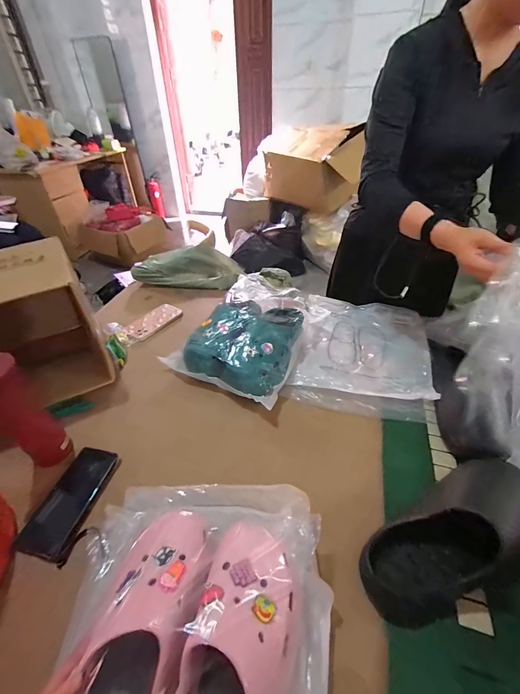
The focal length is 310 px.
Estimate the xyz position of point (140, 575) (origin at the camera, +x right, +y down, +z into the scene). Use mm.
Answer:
(-135, 258, 346)

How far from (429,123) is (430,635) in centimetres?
90.0

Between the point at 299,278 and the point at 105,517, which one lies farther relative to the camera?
the point at 299,278

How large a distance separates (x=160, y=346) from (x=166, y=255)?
0.43 m

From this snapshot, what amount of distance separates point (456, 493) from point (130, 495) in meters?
0.48

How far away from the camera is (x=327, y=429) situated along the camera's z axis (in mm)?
619

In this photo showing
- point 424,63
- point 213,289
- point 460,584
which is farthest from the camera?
point 213,289

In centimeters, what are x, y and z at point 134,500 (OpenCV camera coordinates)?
(-19.3, 23.5, 47.0)

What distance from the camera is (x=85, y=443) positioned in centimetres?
56.3

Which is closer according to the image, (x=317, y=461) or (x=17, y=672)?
(x=17, y=672)

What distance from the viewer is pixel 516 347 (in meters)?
0.44

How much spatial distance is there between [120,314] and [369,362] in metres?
0.73

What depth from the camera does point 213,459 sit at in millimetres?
548

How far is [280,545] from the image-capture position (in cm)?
36.9

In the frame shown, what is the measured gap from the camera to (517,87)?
64.7 centimetres

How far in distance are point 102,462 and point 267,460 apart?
29.1 cm

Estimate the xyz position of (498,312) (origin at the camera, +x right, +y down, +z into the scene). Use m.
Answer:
(0.349, -0.051, 0.447)

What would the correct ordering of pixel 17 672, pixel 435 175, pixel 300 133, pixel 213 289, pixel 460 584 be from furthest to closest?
pixel 300 133, pixel 213 289, pixel 435 175, pixel 460 584, pixel 17 672

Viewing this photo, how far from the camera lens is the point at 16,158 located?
2091 millimetres

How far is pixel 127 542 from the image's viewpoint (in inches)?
16.39

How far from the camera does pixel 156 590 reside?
0.33m

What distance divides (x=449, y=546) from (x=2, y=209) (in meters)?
2.50

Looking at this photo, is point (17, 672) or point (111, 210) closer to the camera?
point (17, 672)
